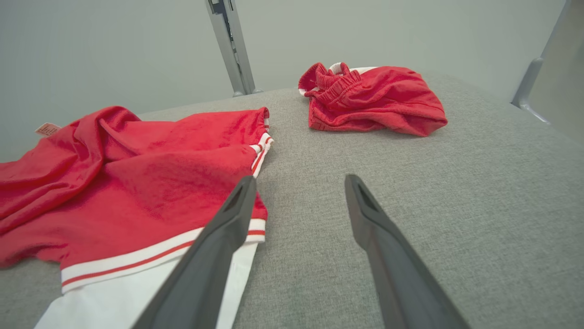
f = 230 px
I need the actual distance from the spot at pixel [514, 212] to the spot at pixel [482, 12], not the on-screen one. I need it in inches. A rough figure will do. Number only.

31

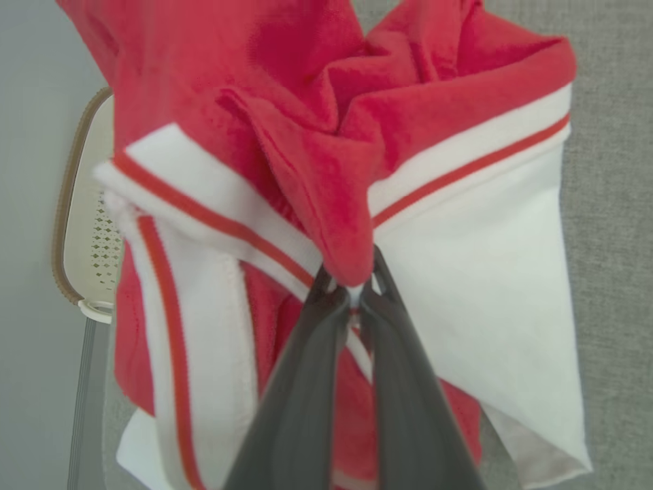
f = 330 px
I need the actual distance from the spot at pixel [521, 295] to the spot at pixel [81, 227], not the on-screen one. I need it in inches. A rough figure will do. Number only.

21

